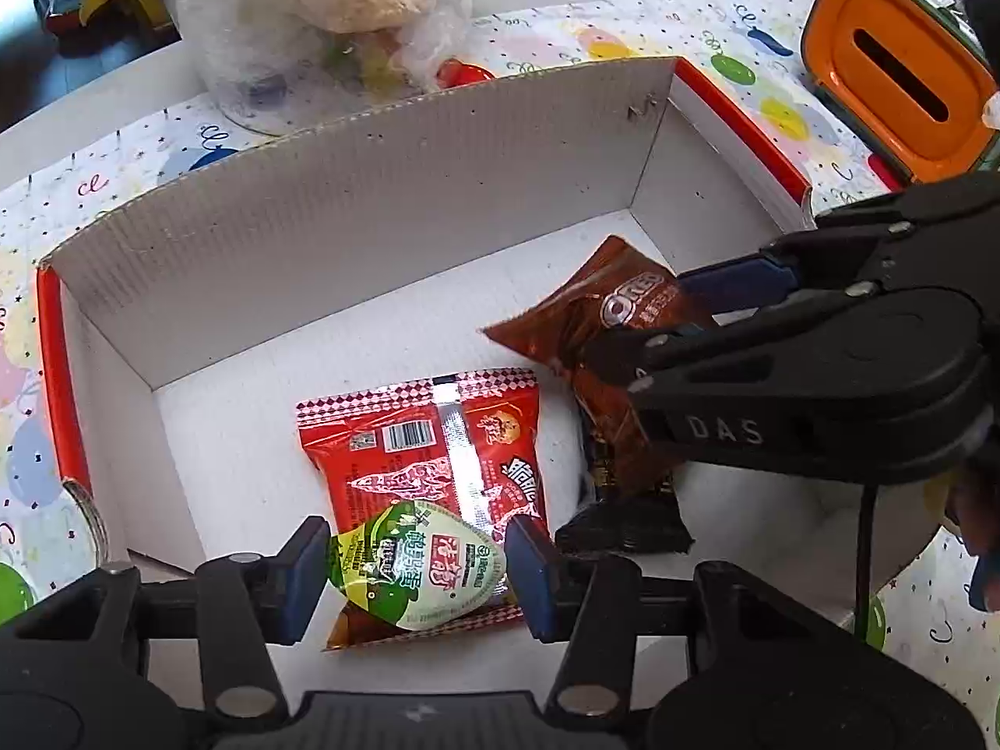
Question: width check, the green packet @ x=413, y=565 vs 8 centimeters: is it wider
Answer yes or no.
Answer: No

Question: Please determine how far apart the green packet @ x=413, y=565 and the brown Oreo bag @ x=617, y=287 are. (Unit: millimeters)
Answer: 127 millimeters

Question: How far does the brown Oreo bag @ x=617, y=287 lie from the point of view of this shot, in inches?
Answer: 8.1 inches

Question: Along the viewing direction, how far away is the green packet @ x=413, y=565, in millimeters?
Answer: 147 millimeters

